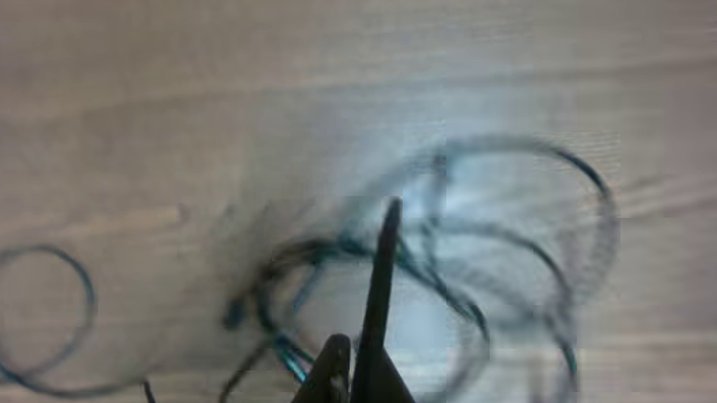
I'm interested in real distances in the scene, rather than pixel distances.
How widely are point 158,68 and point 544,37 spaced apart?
31.2cm

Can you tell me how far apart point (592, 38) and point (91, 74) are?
0.404m

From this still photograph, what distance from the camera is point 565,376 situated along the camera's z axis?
1.092 feet

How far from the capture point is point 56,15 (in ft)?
1.145

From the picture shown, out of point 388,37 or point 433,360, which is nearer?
point 433,360

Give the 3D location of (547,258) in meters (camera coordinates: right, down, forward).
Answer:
(0.147, 0.044, 0.341)

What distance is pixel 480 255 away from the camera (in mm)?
340

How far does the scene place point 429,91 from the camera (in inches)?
13.85

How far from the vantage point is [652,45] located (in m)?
0.362

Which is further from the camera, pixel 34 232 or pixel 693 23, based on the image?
pixel 693 23

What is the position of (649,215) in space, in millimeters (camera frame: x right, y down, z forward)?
(231, 11, 347)

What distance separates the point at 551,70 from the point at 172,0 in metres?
0.311

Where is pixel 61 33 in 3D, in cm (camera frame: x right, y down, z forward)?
(-23.5, -13.3, 34.8)

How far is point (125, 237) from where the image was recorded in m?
0.333

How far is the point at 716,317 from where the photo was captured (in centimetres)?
34.1

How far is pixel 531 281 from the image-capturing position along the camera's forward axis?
33.9 centimetres

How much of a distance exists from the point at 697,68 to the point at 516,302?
0.247 m

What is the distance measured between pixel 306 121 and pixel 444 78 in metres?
0.115

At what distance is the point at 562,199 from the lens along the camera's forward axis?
346 mm

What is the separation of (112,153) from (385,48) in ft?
0.749
